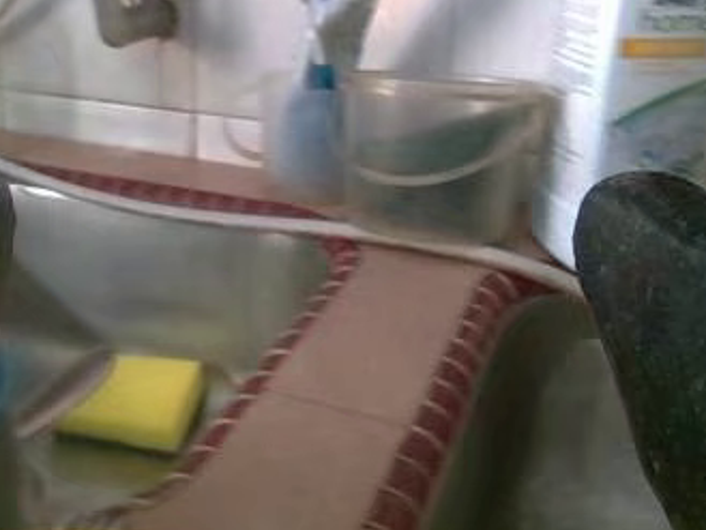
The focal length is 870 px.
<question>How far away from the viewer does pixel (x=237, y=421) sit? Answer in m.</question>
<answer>From the viewpoint of this photo, pixel (x=237, y=421) is 0.363 meters away.</answer>
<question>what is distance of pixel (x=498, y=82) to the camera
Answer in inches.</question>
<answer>In camera coordinates, pixel (x=498, y=82) has a depth of 22.1 inches.</answer>
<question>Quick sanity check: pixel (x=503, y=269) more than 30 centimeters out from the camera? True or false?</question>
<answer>true</answer>
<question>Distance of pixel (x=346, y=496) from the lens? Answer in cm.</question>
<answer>The distance between the lens and pixel (x=346, y=496) is 32.1 centimeters.</answer>
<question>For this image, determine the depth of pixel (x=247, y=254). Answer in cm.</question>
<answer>The distance from the camera to pixel (x=247, y=254) is 56.9 centimeters.</answer>
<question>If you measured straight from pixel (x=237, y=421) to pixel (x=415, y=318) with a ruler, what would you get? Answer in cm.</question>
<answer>The direct distance between pixel (x=237, y=421) and pixel (x=415, y=318) works out to 12.1 centimeters.</answer>
